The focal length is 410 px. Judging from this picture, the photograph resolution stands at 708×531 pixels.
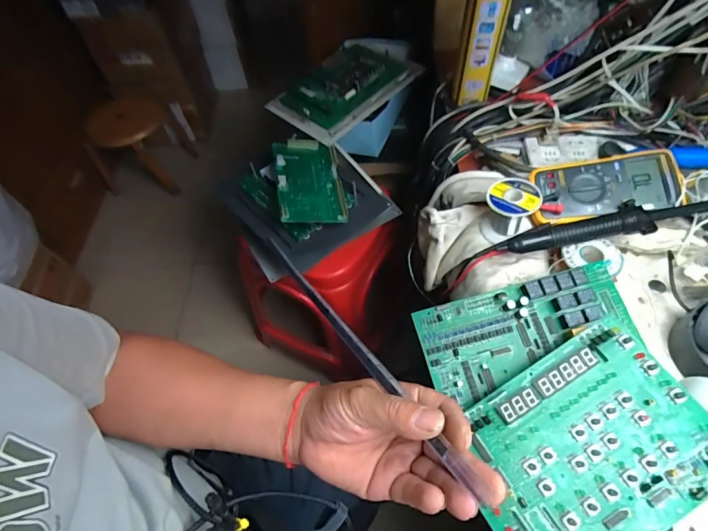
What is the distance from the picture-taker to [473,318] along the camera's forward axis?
457mm

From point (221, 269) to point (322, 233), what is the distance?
715 millimetres

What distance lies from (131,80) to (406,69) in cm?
105.3

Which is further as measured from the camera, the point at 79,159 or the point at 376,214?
the point at 79,159

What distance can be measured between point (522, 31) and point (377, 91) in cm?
30.0

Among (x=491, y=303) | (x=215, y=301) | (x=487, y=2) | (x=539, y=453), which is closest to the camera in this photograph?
(x=539, y=453)

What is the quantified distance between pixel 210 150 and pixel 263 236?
1010 millimetres

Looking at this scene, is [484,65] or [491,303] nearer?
[491,303]

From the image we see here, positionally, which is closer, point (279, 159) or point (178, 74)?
point (279, 159)

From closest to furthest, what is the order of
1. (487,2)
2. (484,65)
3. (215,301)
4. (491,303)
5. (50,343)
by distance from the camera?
(50,343), (491,303), (487,2), (484,65), (215,301)

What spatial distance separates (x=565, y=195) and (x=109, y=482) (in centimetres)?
56.4

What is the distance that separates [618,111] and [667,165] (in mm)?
133

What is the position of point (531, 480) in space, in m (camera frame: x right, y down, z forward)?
(0.159, 0.193, 0.365)

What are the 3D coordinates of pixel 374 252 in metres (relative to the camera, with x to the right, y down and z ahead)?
(0.042, -0.027, 0.847)

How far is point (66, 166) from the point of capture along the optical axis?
52.02 inches

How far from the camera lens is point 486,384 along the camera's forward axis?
1.415 ft

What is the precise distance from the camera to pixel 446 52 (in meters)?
0.806

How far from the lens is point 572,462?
0.366 meters

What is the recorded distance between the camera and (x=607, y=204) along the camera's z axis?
520mm

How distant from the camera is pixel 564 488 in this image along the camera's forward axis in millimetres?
359

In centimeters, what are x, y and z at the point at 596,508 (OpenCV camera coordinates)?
(20.6, 20.6, 34.5)

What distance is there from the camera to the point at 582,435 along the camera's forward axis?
372 mm

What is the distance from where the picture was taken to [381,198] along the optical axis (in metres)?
0.776
